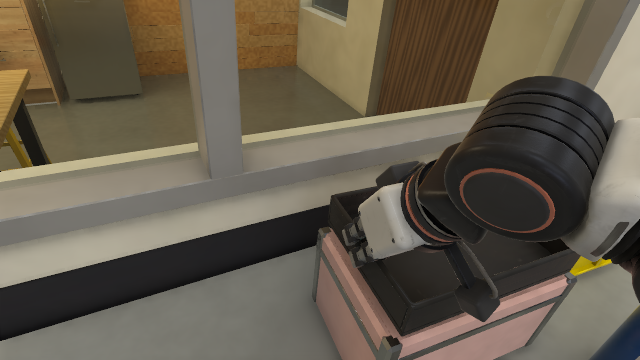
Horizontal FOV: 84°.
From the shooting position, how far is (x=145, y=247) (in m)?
0.551

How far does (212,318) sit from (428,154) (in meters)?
0.516

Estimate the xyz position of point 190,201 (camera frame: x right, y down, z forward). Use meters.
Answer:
(-0.191, 0.032, 0.524)

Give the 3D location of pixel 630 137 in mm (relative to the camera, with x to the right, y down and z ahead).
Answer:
(152, -21, 173)

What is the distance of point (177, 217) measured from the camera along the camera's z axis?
1.797 feet

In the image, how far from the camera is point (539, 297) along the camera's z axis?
0.465 meters

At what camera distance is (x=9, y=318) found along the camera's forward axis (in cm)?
50.8

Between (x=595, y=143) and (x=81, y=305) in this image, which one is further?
(x=81, y=305)

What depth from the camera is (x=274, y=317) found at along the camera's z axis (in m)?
0.577

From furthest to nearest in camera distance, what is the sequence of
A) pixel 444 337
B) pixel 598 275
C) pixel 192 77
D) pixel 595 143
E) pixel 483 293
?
pixel 598 275 > pixel 192 77 > pixel 444 337 > pixel 483 293 > pixel 595 143

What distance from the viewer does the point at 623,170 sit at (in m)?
0.161

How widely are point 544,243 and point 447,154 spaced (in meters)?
0.347

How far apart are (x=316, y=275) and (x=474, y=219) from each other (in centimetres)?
38.8

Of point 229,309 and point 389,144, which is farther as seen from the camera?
point 389,144

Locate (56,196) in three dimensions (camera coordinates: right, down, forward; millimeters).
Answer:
(-344, 22, 463)

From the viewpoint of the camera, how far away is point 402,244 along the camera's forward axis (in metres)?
0.271

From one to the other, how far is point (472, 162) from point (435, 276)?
296mm

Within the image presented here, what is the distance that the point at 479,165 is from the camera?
18.3cm

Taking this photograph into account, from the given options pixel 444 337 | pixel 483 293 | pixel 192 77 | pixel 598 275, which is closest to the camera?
pixel 483 293

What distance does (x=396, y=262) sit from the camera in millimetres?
456

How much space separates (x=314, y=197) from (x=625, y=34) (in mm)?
840

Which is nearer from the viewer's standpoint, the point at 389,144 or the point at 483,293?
the point at 483,293

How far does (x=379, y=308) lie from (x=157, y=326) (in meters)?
0.355
